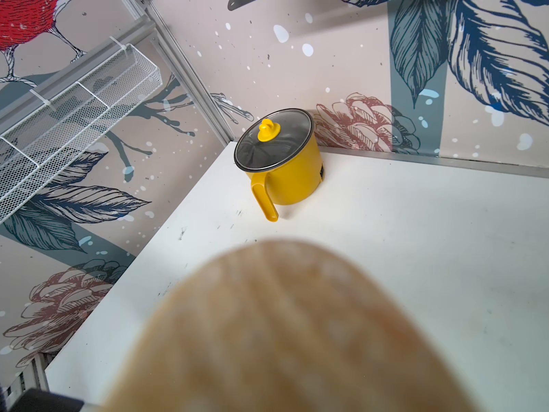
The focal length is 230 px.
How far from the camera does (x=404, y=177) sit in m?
0.429

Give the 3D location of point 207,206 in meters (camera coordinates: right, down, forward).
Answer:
(-0.178, 0.002, 0.633)

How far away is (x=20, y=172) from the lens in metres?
0.466

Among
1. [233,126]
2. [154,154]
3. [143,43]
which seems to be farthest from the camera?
[233,126]

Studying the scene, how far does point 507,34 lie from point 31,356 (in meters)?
1.081

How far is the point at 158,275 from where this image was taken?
562 millimetres

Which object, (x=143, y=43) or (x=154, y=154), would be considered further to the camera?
(x=154, y=154)

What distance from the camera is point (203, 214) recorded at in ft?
2.049

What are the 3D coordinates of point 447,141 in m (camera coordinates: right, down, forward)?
(0.324, -0.111, 0.417)

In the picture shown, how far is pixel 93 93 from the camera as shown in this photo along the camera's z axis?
1.708 feet

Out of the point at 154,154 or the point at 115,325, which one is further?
the point at 154,154

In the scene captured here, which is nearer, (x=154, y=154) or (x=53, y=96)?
(x=53, y=96)

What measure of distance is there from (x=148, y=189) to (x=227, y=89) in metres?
0.356

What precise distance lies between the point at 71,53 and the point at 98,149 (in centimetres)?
19.3

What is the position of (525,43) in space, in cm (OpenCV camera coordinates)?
(31.8, -19.2, 27.7)

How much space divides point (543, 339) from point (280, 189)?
395mm

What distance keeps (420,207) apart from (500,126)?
16.9 centimetres

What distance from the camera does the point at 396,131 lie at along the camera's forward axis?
0.463m

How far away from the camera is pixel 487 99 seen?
13.39 inches

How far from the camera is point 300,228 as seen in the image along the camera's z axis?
465 millimetres

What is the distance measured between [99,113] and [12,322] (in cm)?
48.3

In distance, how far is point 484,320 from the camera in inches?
10.77

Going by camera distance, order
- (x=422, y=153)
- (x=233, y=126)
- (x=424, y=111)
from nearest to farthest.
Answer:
(x=424, y=111) < (x=422, y=153) < (x=233, y=126)
